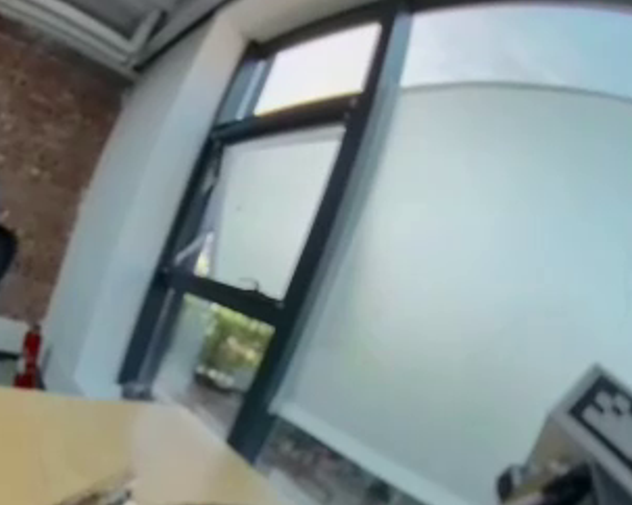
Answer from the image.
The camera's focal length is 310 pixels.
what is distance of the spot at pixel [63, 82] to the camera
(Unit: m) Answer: 1.920
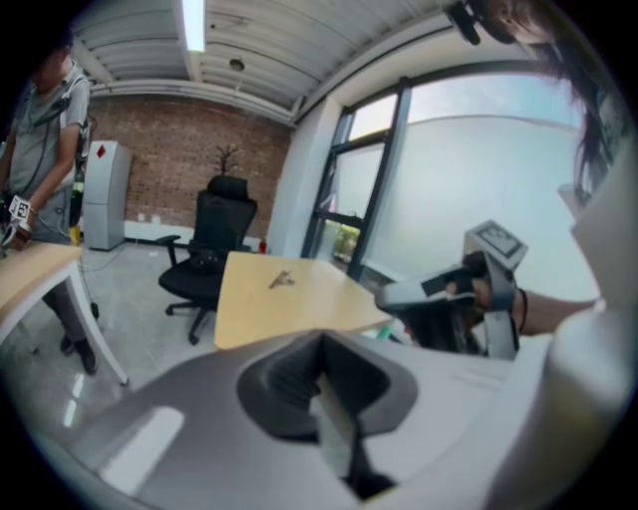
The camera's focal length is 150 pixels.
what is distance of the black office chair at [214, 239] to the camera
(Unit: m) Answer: 1.079
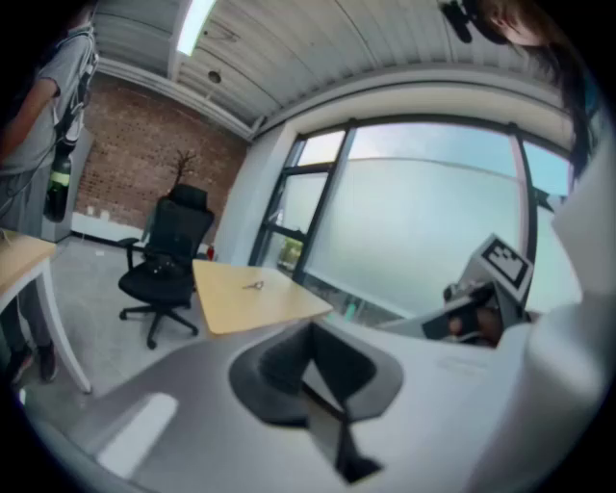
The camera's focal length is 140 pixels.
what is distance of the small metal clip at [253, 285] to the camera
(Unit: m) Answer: 0.714
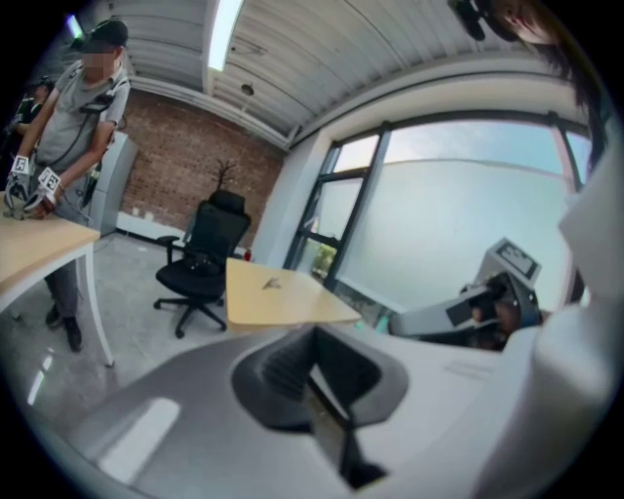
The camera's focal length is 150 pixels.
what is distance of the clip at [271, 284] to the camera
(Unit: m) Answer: 0.723
